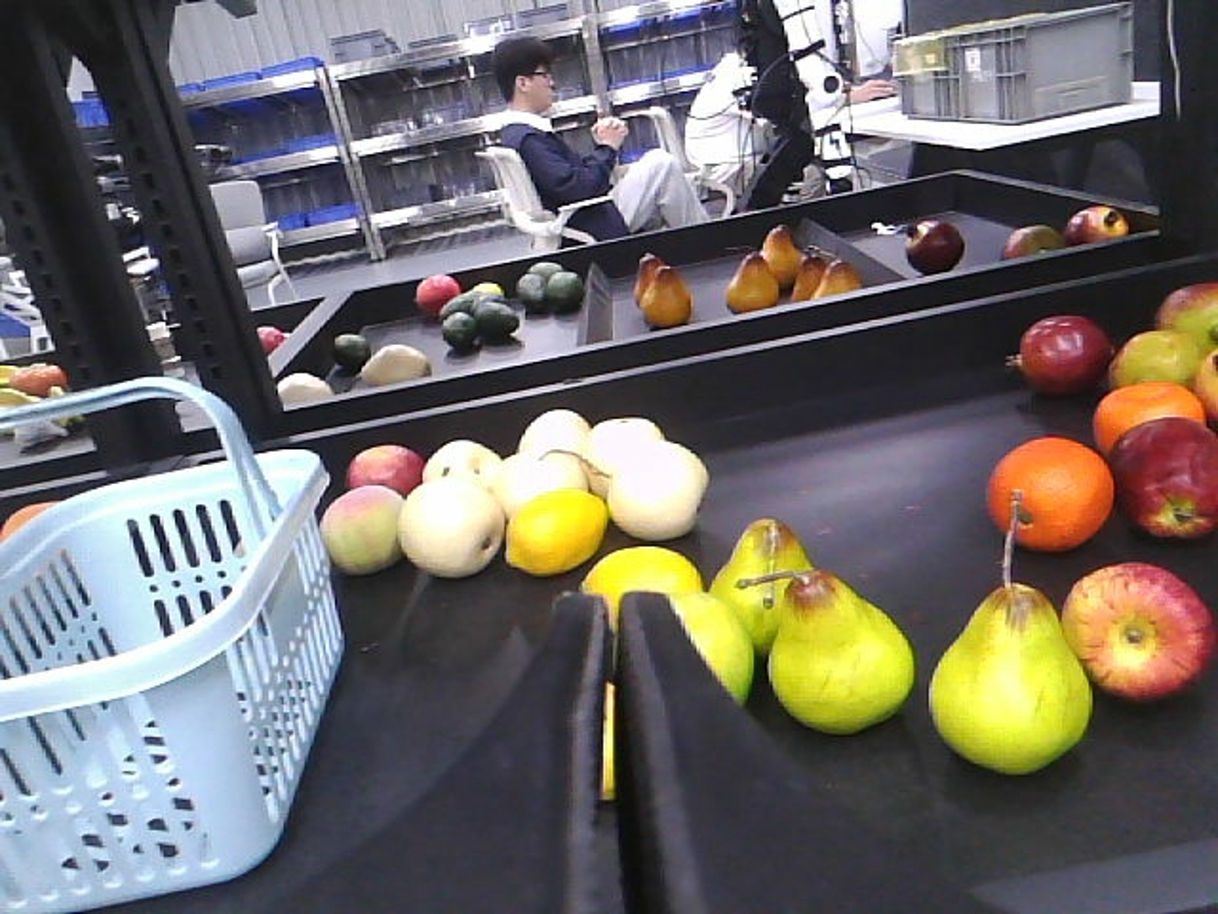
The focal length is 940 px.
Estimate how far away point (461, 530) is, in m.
0.752
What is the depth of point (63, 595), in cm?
64.2
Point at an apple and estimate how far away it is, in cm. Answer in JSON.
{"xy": [1135, 623], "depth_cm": 47.5}
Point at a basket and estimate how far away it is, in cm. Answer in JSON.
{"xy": [172, 638], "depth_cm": 43.5}
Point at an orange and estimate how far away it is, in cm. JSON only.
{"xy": [1062, 480], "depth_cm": 61.7}
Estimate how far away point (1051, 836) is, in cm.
43.2
